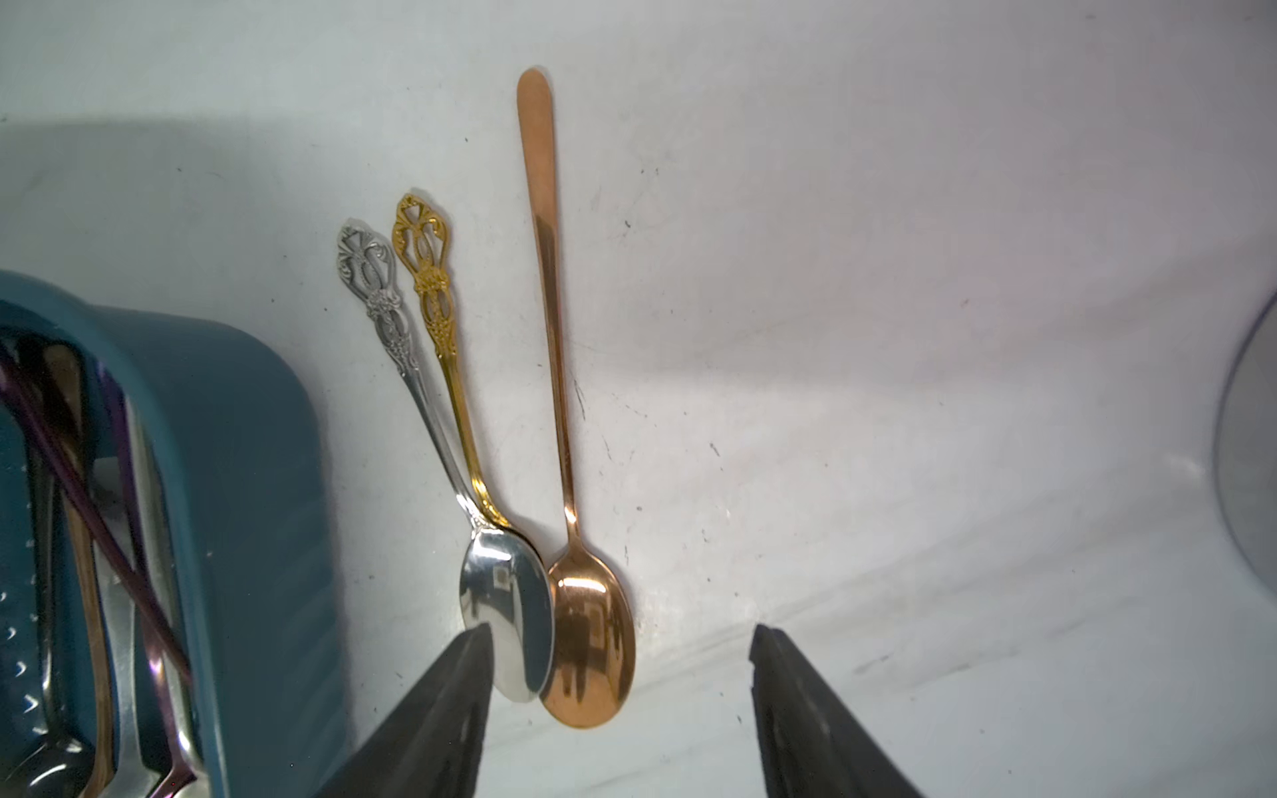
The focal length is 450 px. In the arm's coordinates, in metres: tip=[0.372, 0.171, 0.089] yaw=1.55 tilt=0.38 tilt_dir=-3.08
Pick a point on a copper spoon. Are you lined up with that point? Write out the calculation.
Copper spoon: pixel (550, 312)
Spot straight below the gripper: (630, 526)
Error right in the picture ≈ -0.029 m
Error up in the picture ≈ 0.073 m
Picture right, in the arm's axes = (cos(yaw), sin(yaw)) = (cos(1.55), sin(1.55)) = (0.021, 1.000)
Picture up, in the arm's axes = (-sin(yaw), cos(yaw)) = (-1.000, 0.021)
Move = error right * picture right + error up * picture up = -0.029 * (0.021, 1.000) + 0.073 * (-1.000, 0.021) = (-0.074, -0.027) m
Goal = tip + move = (0.372, 0.171) + (-0.074, -0.027) = (0.298, 0.144) m
Distance to move = sqrt((-0.074)^2 + (-0.027)^2) = 0.079 m
Lined up (within 0.02 m)? 0.079 >= 0.02, so no
